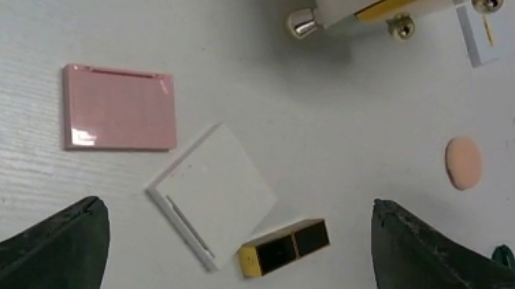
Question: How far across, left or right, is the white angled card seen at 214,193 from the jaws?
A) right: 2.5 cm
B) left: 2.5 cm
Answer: B)

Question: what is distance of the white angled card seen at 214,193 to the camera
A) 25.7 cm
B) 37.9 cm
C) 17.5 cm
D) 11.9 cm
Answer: B)

